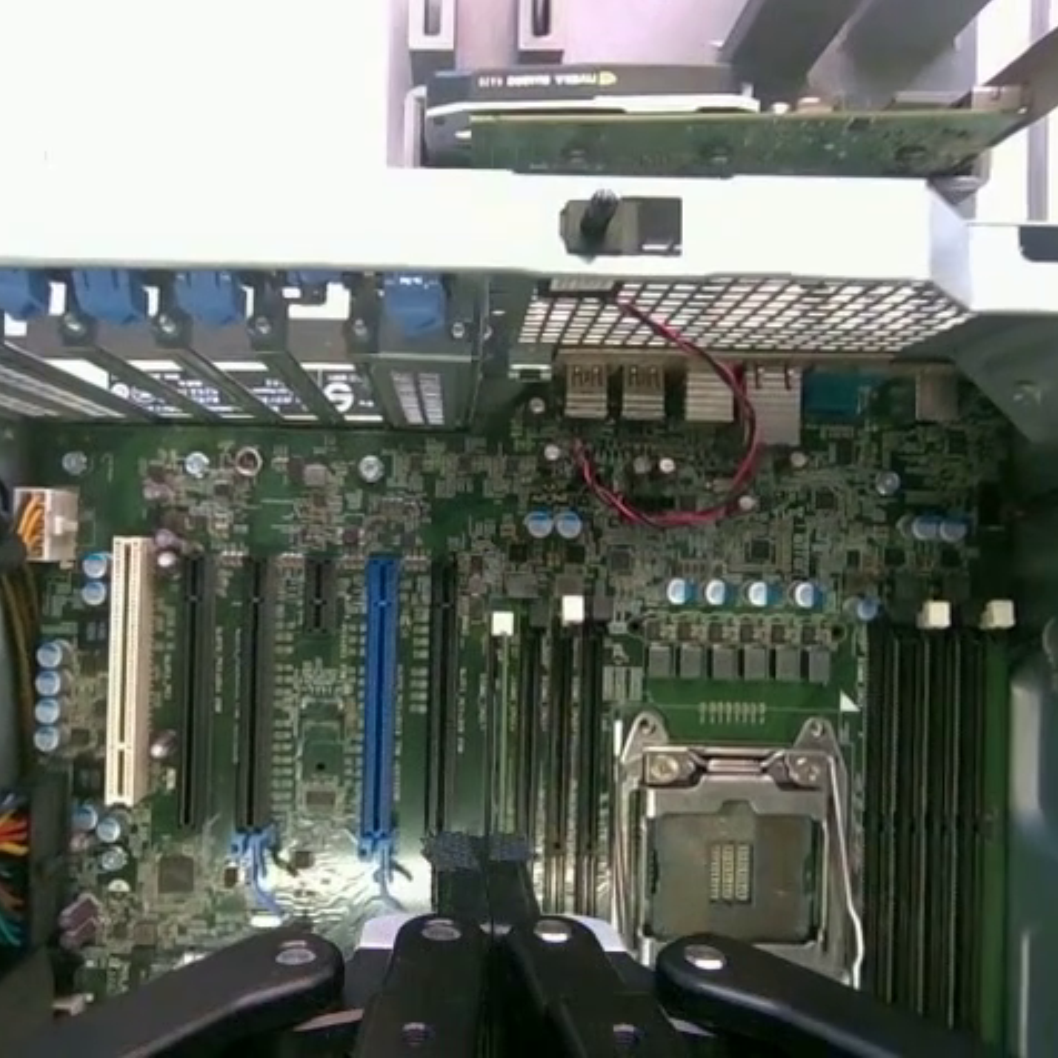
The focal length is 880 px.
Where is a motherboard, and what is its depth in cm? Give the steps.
Location: (350, 645)
Opposite edges: (43, 689), (984, 686)
Size in the image = sqrt((984 - 43)^2 + (689 - 686)^2) = 941 px
True size: about 31.2 cm
Depth = focal length * true size / size in the image = 880 * 31.2 / 941 = 29.2 cm
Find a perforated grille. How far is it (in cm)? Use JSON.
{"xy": [730, 314], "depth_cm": 22.3}
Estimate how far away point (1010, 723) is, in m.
0.29
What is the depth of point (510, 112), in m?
0.24
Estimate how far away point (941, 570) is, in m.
0.29
